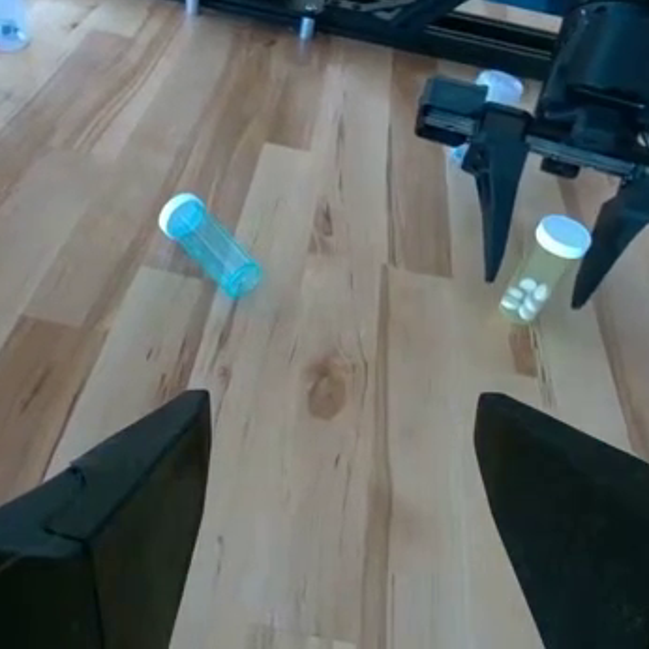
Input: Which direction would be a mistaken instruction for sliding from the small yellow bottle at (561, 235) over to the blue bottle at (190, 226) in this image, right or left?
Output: Right.
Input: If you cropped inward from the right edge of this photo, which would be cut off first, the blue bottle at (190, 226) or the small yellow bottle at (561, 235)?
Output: The small yellow bottle.
